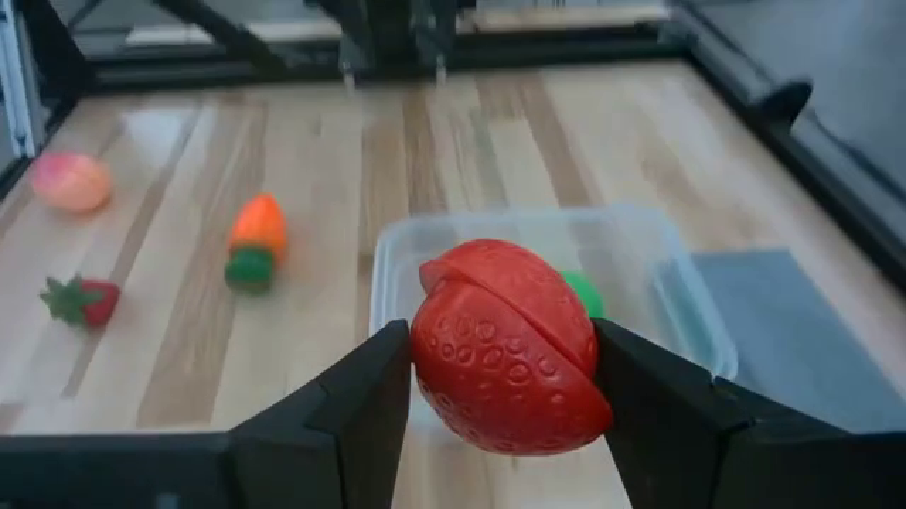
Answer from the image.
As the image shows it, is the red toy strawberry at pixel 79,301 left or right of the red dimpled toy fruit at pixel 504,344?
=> Left.
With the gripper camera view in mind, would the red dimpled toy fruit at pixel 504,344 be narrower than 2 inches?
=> Yep.
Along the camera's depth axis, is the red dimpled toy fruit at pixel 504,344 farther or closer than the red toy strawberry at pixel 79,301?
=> Closer.
